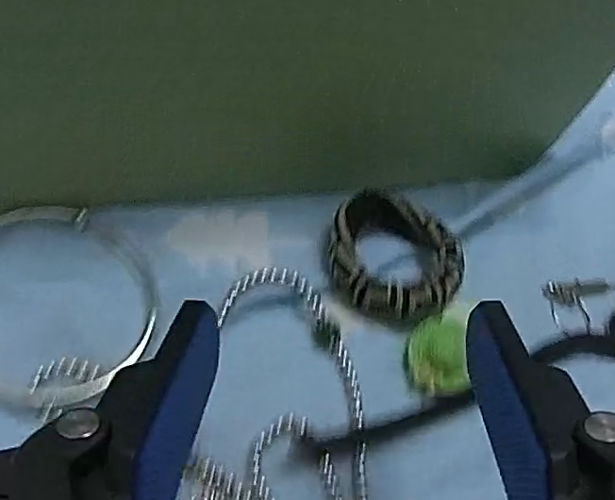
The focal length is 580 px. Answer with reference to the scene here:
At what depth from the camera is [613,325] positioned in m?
0.217

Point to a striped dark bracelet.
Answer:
(396, 251)

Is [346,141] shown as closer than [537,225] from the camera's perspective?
Yes

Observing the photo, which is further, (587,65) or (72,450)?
(587,65)

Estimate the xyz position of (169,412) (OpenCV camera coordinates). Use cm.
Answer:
(-2.3, 2.7, 9.2)

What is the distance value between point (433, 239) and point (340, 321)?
0.045 metres

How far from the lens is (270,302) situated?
0.596ft

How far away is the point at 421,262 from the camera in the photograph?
20.4 cm

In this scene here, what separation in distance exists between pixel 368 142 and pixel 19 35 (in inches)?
4.79

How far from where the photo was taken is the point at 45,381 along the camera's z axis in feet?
0.482

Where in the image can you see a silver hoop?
(46,297)

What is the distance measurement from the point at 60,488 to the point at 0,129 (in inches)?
4.15

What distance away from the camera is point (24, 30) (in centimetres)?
11.6

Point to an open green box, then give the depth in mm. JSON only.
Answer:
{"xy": [253, 33], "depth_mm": 143}

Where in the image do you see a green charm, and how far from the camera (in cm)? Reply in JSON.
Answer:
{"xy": [438, 355], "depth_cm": 18.0}

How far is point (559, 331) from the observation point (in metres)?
0.211

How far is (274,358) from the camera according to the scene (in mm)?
172

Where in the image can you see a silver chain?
(290, 469)

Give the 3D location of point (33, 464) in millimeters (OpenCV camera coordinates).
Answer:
(-39, 32, 72)

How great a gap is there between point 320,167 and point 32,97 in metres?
0.101

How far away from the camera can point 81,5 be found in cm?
11.7

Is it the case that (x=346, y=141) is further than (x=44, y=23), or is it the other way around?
(x=346, y=141)
